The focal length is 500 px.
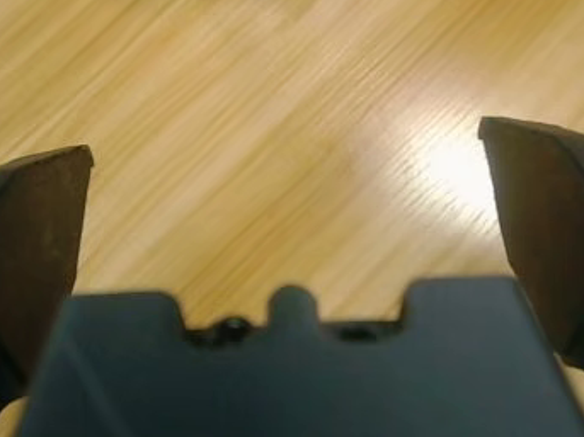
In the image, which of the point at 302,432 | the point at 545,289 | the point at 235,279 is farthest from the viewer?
the point at 235,279

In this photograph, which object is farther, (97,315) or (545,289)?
(545,289)

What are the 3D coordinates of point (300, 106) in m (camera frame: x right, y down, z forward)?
(0.005, -0.064, 0.284)

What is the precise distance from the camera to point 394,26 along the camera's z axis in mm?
289

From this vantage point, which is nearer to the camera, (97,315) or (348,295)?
(97,315)

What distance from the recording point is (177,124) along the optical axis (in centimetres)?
28.0

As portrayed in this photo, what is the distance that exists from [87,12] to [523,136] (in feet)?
0.860

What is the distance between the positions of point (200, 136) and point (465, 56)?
16.0 centimetres

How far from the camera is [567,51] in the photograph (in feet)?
0.961

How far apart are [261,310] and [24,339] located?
190 mm

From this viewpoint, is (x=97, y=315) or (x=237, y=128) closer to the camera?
(x=97, y=315)

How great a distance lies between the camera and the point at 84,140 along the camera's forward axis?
277 mm

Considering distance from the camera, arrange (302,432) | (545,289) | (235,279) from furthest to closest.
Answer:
(235,279) → (545,289) → (302,432)

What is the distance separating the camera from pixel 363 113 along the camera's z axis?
0.936 ft

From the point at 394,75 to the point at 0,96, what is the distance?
22.3 centimetres

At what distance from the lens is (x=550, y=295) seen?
0.314 feet

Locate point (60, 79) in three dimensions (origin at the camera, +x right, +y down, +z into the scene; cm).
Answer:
(-13.1, -7.9, 27.8)

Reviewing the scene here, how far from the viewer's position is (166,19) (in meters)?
0.283

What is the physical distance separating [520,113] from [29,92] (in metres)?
0.279

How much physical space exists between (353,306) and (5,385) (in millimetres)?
209

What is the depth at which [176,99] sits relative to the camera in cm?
28.1

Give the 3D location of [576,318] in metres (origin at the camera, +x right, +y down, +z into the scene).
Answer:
(0.048, 0.017, 0.088)

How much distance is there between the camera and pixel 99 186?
276mm
